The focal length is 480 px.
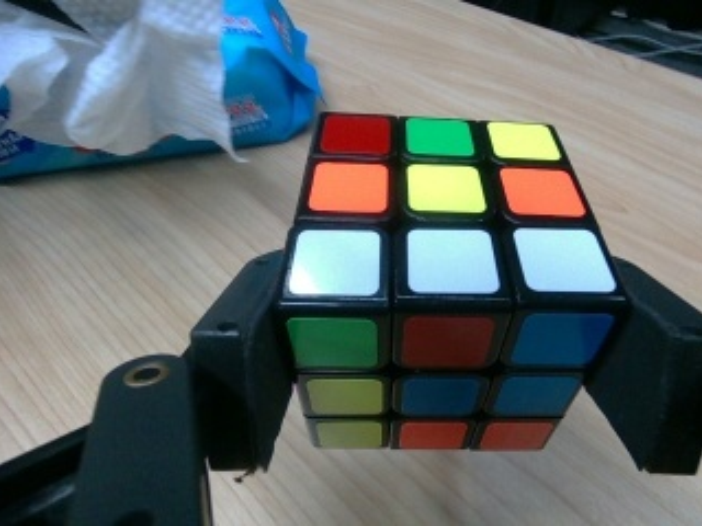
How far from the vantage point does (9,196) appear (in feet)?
0.94

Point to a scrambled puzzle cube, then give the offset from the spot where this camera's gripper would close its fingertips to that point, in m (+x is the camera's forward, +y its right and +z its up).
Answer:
[446,286], offset (-0.045, -0.004, 0.003)

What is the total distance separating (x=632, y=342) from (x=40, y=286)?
0.838ft

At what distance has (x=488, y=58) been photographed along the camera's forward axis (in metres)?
0.38

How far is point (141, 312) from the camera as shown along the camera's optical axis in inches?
8.85

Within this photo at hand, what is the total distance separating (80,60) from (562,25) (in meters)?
1.72

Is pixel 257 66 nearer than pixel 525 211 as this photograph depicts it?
No

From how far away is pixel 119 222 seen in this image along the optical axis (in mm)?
268

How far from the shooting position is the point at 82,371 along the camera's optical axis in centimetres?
20.6

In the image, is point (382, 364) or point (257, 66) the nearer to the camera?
point (382, 364)

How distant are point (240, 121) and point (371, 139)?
0.734ft

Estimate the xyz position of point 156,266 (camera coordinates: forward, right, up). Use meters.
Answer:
(0.244, -0.095, -0.002)

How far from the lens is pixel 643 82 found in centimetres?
34.6

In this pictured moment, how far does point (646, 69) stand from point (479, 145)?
37.0 cm

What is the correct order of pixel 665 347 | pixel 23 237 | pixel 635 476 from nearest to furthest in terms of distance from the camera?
pixel 665 347 → pixel 635 476 → pixel 23 237

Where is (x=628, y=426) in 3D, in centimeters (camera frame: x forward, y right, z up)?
(7.4, 4.5, -2.7)

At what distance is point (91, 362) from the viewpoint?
0.684 ft

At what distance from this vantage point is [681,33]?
1.69 meters
